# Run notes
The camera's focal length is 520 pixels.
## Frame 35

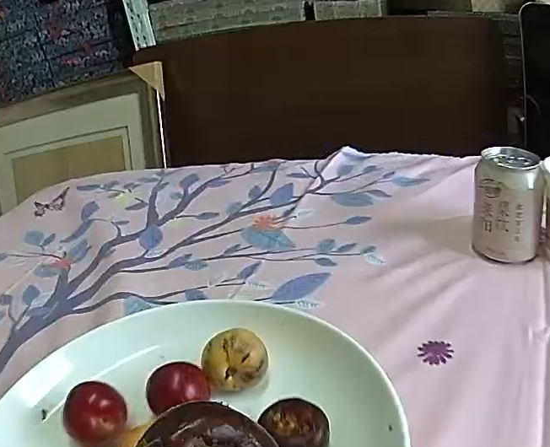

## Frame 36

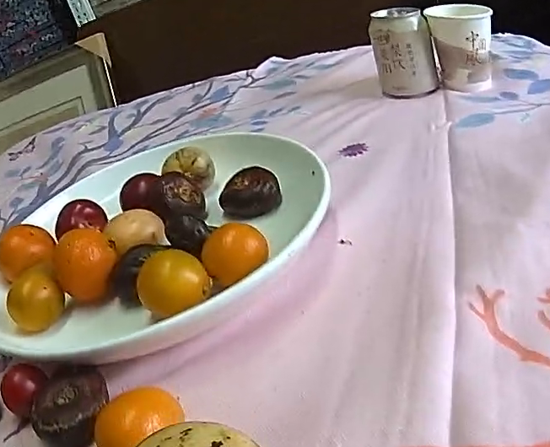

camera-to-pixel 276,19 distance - 126.7 centimeters
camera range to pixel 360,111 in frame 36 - 52.2 centimeters
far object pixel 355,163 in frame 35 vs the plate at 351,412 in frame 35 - pixel 355,163 in frame 35
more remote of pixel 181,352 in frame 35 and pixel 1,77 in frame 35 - pixel 1,77 in frame 35
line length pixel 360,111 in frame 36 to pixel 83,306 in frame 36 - 33.9 centimeters
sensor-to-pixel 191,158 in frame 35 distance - 134.0 centimeters
